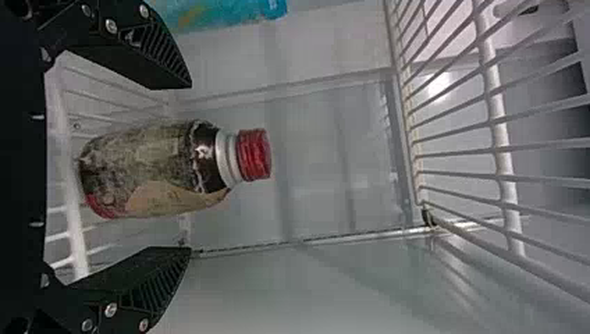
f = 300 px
distance from camera to the surface at (x=277, y=281) (inches)? Roughly is fine.
9
Compute the depth of the surface at (x=59, y=91) in camera coordinates. Report lengths in inches. Roughly is fine.
8
Please identify which of the surface at (x=155, y=167) and the surface at (x=231, y=85) is nearest the camera.
surface at (x=155, y=167)
How far is the surface at (x=237, y=78) from me, looking through this camera (inches)? Roughly is fine.
15
the depth at the surface at (x=351, y=103) (inches)? Roughly is fine.
15
